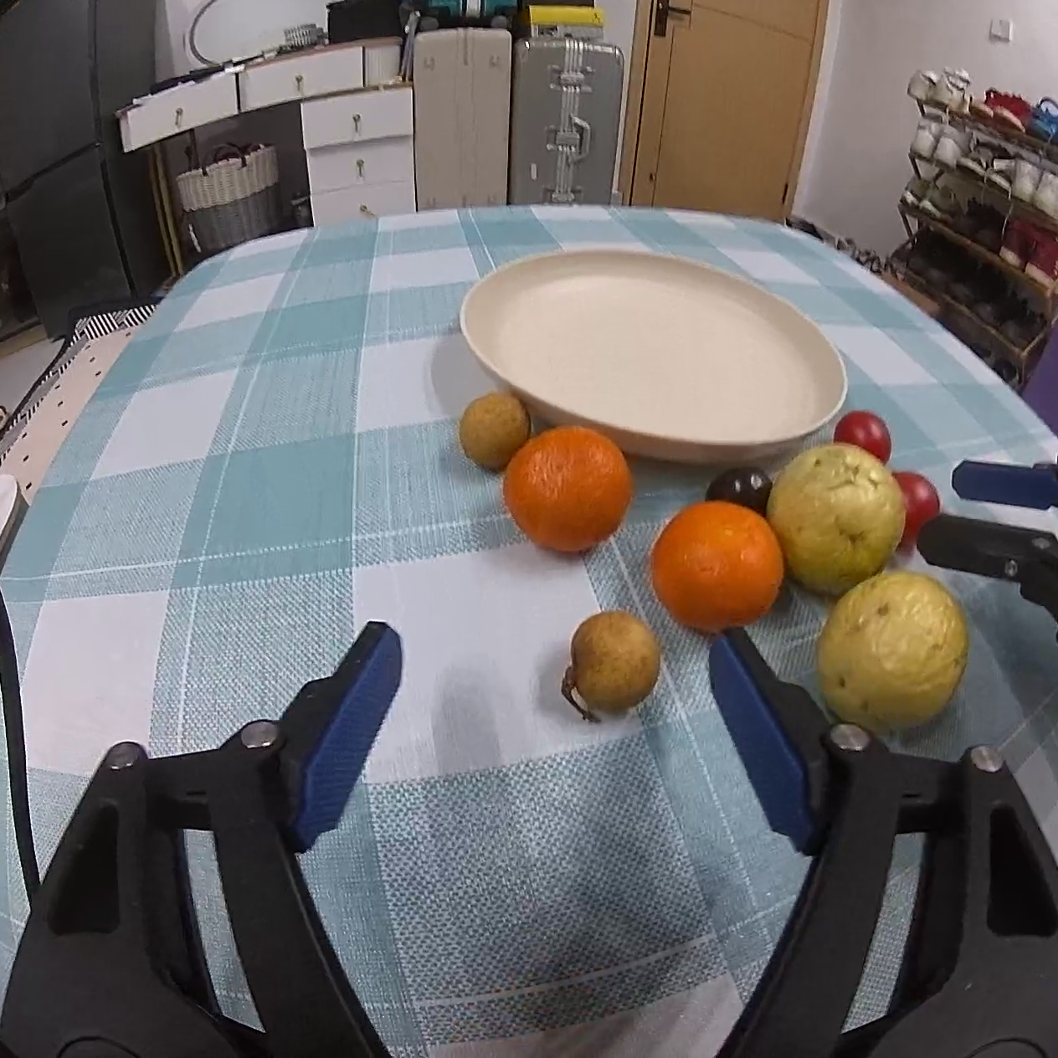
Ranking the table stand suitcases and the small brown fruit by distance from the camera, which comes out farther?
table stand suitcases
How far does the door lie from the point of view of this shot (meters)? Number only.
1.73
